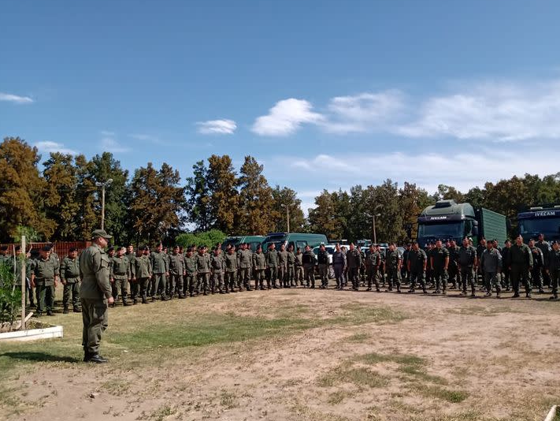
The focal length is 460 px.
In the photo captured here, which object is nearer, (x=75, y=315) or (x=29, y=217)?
(x=75, y=315)

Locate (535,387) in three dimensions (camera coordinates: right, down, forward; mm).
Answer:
(3098, 2141, 5507)

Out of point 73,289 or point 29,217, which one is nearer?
point 73,289

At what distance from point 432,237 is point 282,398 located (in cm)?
1489

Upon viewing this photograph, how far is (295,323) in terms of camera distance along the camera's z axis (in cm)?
1053

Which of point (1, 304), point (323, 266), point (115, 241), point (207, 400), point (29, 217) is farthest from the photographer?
point (115, 241)

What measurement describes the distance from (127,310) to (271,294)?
541 centimetres

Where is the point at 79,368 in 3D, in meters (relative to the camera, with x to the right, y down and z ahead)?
(-2.96, 2.34, 6.80)

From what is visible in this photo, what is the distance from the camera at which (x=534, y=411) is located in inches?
186

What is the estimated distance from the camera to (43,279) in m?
12.5

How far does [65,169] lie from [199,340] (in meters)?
46.9

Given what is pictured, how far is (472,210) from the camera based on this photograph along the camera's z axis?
1991 centimetres

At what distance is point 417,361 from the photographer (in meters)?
6.86

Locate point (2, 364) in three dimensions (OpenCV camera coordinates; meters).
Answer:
(-4.15, 2.31, 6.89)

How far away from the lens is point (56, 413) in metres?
4.99

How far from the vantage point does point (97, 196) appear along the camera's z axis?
5081 centimetres

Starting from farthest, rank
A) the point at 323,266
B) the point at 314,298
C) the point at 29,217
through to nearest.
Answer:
the point at 29,217 → the point at 323,266 → the point at 314,298

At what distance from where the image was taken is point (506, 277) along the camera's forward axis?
15.7 metres

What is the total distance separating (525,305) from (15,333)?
12.3 meters

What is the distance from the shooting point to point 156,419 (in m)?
4.76

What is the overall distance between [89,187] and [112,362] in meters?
46.2

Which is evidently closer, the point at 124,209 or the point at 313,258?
the point at 313,258

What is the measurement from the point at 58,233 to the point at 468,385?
167 feet
